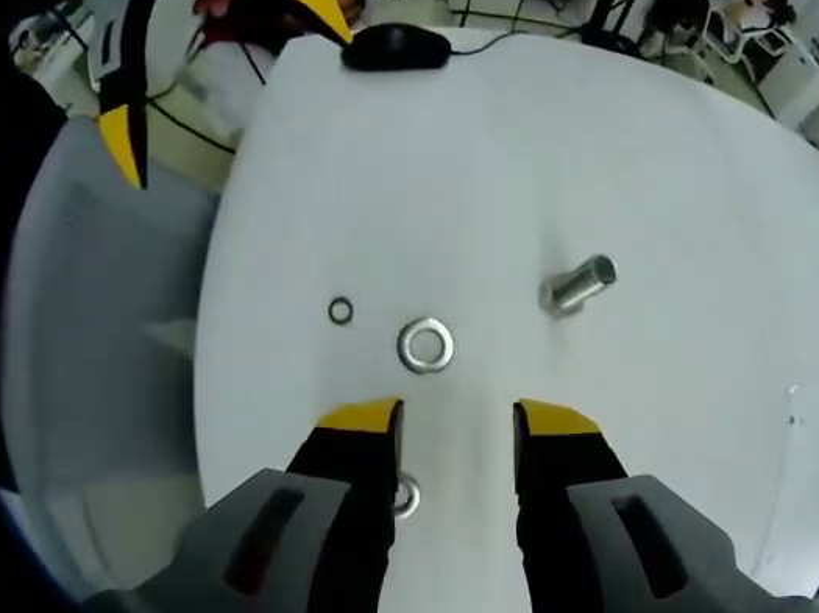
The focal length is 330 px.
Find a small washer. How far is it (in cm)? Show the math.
Pixel: (423, 326)
Edge pixels: (401, 359), (451, 334)
Size in the image = √((451 - 401)² + (359 - 334)²) = 56 px
Real size ≈ 3.5 cm
Distance = focal length × real size / size in the image = 330 × 3.5 / 56 = 20.6 cm
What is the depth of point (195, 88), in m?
0.624
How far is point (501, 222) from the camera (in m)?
0.234
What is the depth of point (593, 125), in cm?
27.4
